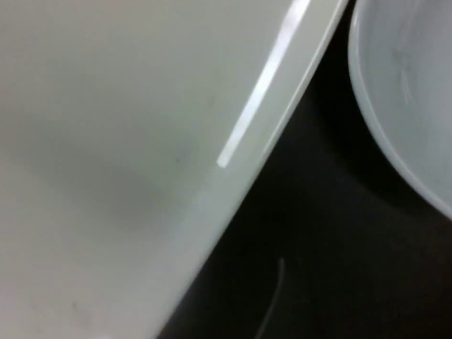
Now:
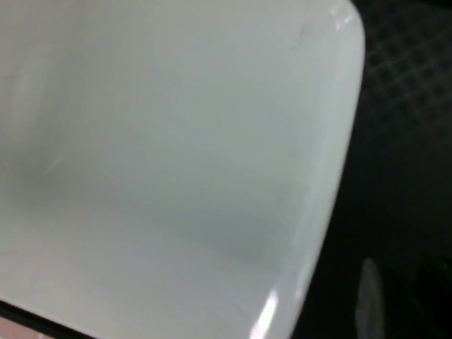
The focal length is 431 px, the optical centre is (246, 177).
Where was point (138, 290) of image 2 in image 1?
out of view
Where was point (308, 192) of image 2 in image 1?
[220, 150]
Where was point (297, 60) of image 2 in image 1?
out of view
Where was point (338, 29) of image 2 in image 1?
out of view
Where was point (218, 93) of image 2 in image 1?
out of view
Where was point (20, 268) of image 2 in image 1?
out of view
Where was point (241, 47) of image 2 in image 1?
out of view
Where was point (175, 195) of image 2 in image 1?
[18, 107]
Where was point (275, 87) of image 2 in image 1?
out of view
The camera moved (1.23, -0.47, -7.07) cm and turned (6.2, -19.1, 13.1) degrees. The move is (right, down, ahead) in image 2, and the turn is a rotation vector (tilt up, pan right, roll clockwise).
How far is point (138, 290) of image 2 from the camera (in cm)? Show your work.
Same point in image 1: out of view, so can't triangulate
Depth by eye ~ 27.1 cm
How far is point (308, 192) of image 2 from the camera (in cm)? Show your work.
Same point in image 1: (220, 150)
Lens distortion: small
Corrected for the turn = (220, 150) rotated by (-6.2, 19.1, -13.1) degrees = (365, 187)
Shift in x = 365 - 308 = 57 px
Pixels from centre = 365 - 246 = 119 px
Depth = (focal length * move right - pixels from centre * move ahead) / shift = (431 * 1.23 - 119 * (-7.07)) / 57 = (530.13 - (-841.33)) / 57 = 1371.46 / 57 = 24.1 cm
